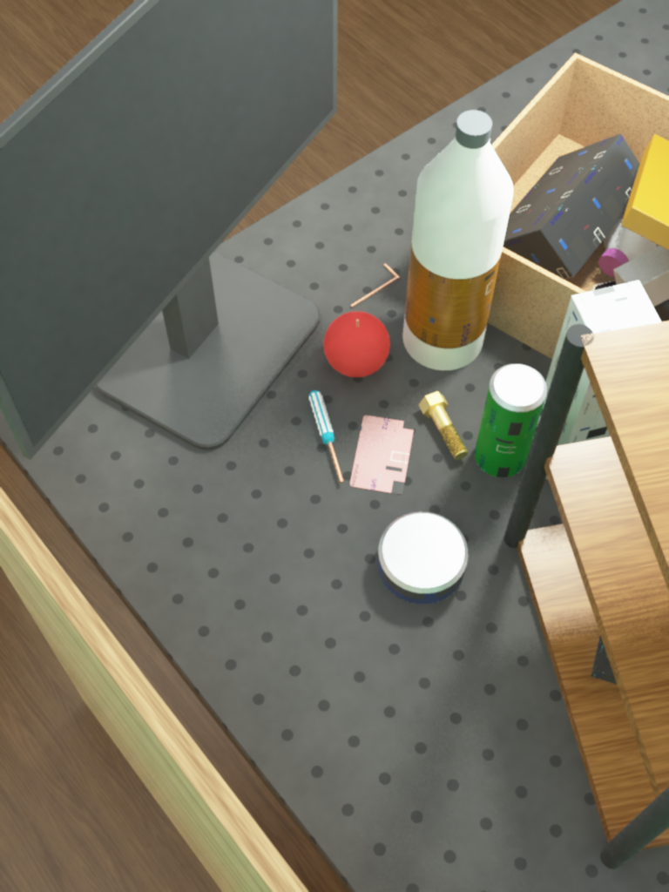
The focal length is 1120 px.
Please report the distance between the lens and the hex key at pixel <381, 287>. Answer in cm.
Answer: 125.3 cm.
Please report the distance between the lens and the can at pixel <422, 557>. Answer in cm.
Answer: 105.0 cm.
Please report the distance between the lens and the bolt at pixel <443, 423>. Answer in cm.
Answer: 114.3 cm.
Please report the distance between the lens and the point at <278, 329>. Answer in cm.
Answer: 121.5 cm.
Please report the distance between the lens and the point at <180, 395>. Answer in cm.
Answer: 117.1 cm.
